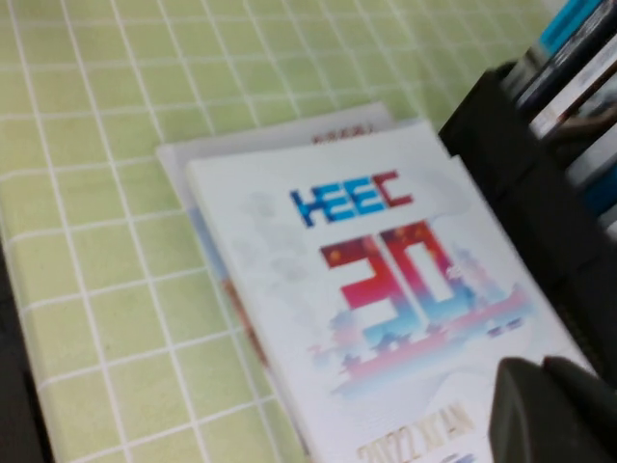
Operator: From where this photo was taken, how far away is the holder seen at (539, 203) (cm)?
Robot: The depth is 42.8 cm.
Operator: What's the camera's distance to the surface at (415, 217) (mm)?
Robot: The depth is 438 mm.
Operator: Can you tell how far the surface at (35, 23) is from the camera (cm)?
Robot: The surface at (35, 23) sits about 45.9 cm away.
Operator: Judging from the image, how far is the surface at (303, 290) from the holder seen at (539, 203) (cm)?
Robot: They're about 19.0 cm apart.
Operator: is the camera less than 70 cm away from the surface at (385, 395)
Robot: yep
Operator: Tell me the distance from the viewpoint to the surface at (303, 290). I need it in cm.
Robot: Maybe 37.4 cm.
